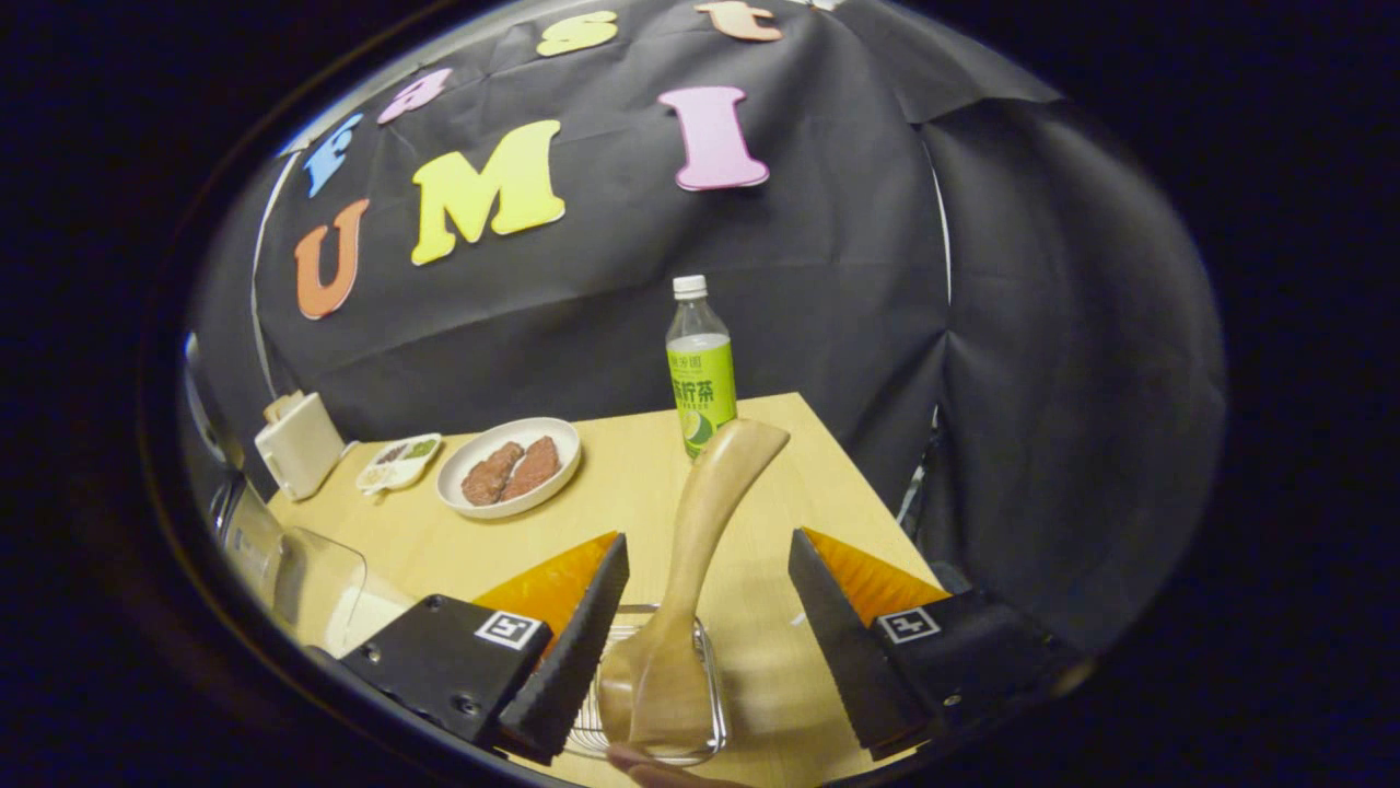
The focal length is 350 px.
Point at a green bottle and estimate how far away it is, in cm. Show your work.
Pixel: (697, 337)
Edge pixels: (670, 369), (731, 361)
Size in the image = √((731 − 670)² + (369 − 361)²) = 62 px
True size ≈ 5.7 cm
Depth = focal length × true size / size in the image = 350 × 5.7 / 62 = 32.2 cm
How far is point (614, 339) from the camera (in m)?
0.595
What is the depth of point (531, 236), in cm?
51.0
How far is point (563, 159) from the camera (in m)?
0.458
